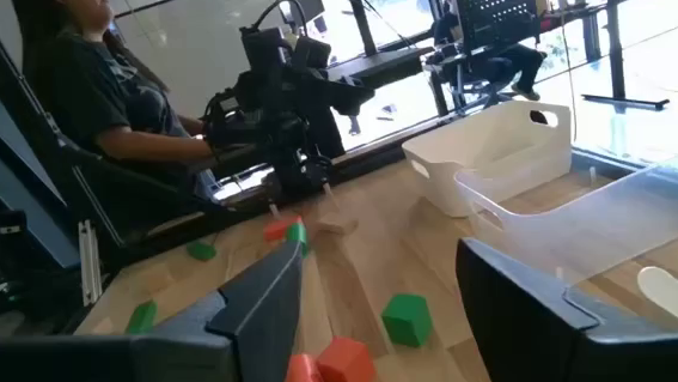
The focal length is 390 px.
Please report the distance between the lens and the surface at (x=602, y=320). approx. 62 mm
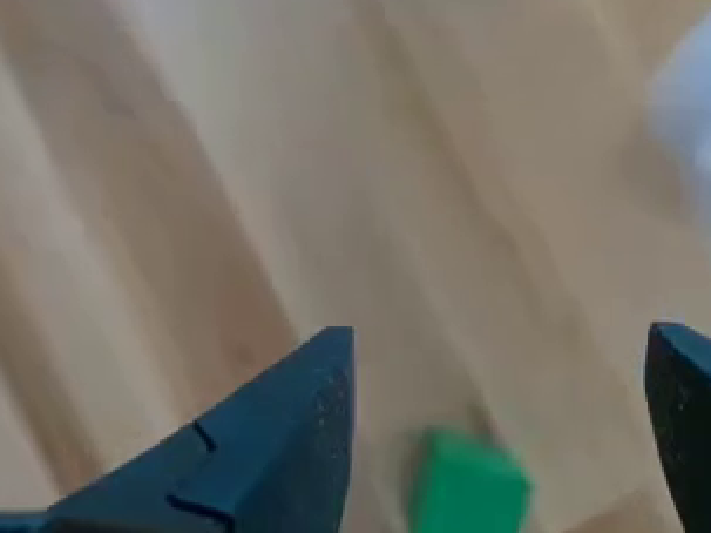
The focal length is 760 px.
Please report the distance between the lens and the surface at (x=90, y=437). approx. 250 mm
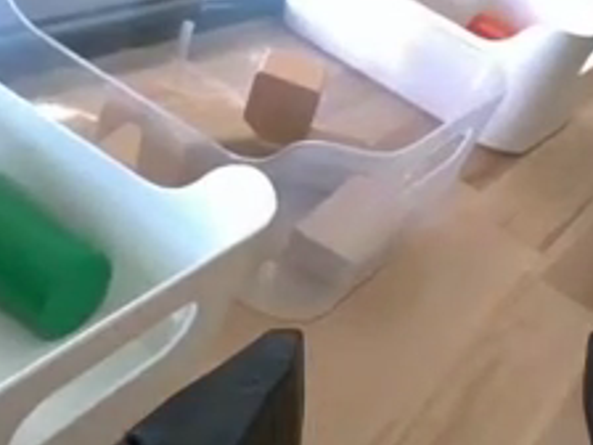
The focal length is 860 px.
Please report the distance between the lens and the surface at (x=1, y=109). approx. 286 mm
